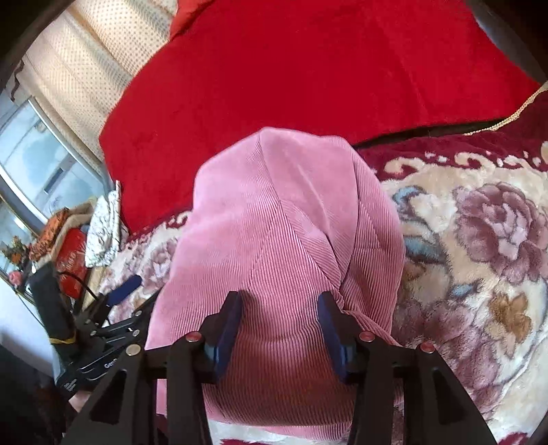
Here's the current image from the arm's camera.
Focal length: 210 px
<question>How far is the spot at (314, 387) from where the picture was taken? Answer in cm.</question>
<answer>7.8</answer>
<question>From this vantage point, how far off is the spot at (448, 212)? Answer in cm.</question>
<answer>15.6</answer>
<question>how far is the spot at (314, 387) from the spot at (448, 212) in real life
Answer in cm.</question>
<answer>19.5</answer>
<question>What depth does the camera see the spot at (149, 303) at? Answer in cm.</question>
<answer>16.3</answer>
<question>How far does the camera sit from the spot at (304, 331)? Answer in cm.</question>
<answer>10.2</answer>
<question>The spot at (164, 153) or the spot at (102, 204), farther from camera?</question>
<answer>spot at (102, 204)</answer>
